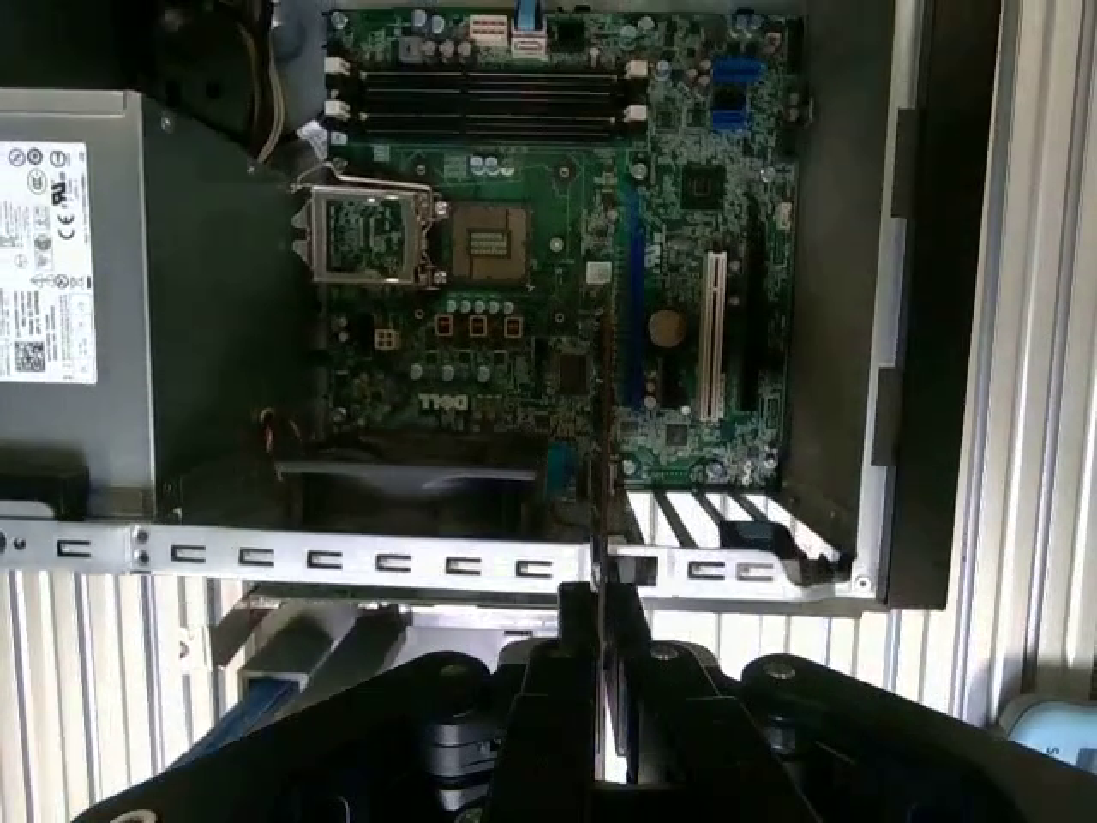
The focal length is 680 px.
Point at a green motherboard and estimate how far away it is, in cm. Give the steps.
Pixel: (600, 158)
Edges: (322, 248), (790, 255)
Size in pixels = √((790 − 322)² + (255 − 248)²) = 468 px
Physical size ≈ 24.4 cm
Depth = focal length × physical size ÷ size in pixels = 680 × 24.4 ÷ 468 = 35.5 cm
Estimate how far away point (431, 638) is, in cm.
38.4
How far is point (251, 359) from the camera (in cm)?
29.6
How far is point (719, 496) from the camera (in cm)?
36.2
